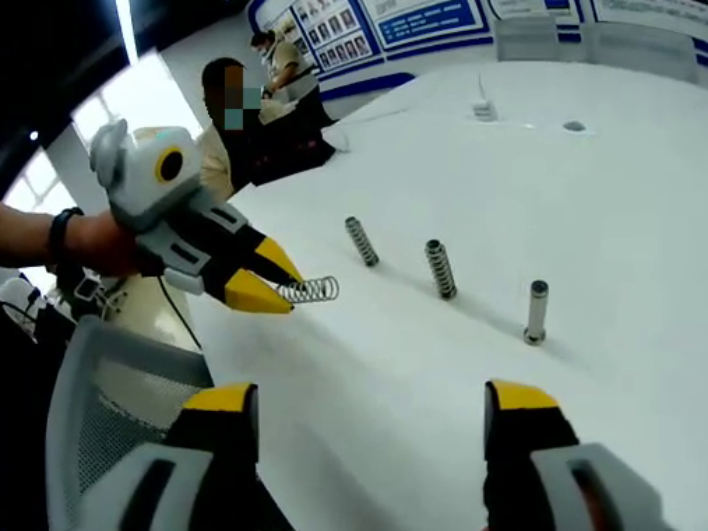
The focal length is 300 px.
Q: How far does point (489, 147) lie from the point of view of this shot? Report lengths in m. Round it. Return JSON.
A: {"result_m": 0.38}
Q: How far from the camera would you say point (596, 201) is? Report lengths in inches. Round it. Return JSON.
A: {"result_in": 9}
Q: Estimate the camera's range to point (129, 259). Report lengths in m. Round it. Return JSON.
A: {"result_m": 0.20}
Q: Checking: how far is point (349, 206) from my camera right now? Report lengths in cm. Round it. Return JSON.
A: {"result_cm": 42}
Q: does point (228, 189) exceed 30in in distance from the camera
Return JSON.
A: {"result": true}
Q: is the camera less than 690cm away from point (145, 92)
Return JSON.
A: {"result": true}
